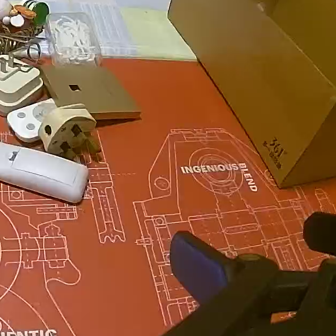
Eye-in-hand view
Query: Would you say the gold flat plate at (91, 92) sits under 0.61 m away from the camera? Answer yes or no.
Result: Yes.
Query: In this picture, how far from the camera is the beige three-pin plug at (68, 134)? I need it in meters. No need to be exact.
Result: 0.35 m.
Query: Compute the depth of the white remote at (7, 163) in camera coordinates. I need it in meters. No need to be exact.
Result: 0.32 m.
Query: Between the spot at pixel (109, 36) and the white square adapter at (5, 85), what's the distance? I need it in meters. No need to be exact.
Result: 0.20 m.
